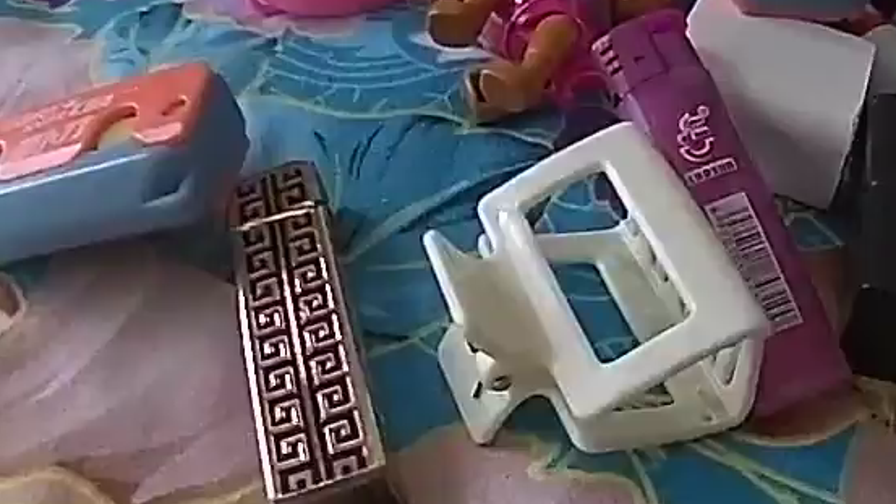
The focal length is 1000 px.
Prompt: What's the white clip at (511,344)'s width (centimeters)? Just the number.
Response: 5.4

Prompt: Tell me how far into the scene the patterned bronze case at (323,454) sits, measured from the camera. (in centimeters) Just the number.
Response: 15.9

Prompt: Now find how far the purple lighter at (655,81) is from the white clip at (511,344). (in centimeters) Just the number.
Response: 6.3

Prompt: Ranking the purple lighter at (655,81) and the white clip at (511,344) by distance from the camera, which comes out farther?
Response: purple lighter

